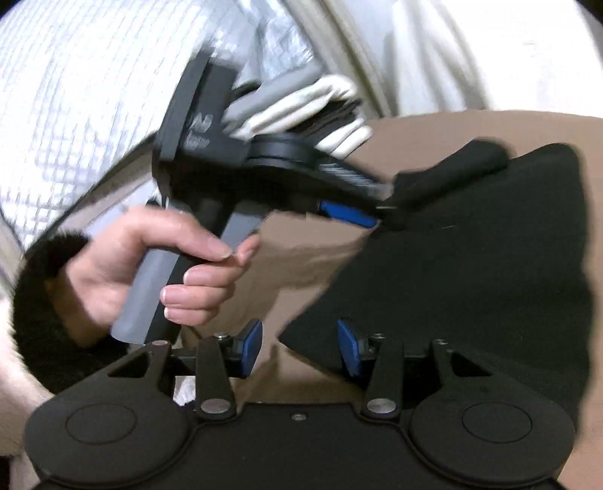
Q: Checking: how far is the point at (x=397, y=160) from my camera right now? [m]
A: 0.46 m
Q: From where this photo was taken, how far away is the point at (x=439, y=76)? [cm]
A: 69 cm
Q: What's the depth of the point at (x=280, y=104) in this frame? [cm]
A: 48 cm
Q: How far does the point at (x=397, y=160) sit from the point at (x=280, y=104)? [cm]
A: 24 cm
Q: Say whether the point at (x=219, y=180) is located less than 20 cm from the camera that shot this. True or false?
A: true
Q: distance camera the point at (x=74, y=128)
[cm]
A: 73 cm
